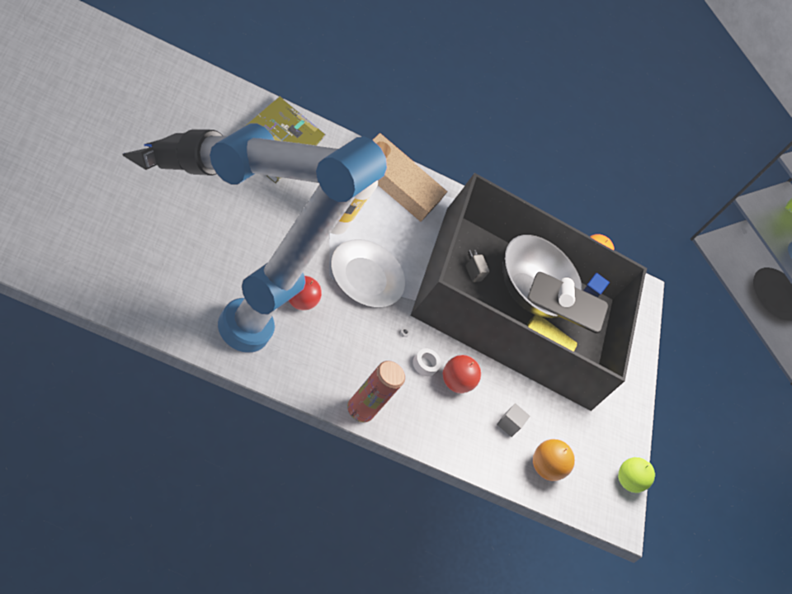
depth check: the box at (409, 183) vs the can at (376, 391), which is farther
box

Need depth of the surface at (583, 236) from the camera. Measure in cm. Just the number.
270

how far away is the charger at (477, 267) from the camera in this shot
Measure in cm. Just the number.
264

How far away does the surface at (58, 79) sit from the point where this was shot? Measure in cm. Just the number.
249

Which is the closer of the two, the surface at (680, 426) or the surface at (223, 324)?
surface at (223, 324)

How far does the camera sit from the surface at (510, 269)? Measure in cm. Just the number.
267

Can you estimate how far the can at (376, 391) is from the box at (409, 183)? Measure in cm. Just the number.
55

